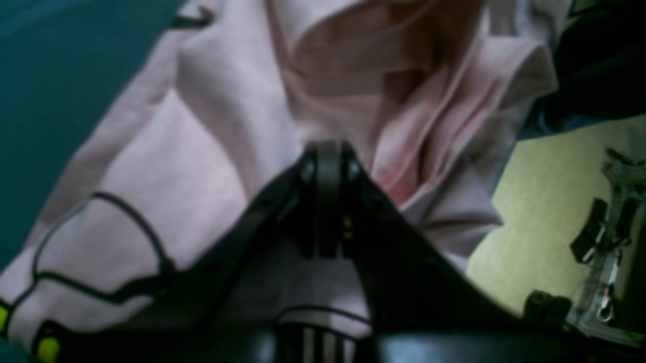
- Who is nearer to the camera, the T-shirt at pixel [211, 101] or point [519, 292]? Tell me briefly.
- That would be the T-shirt at pixel [211, 101].
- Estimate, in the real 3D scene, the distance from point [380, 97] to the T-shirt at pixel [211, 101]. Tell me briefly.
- They're about 85 mm apart.
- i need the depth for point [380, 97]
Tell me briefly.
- It's 149 mm away.
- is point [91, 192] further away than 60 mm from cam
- yes
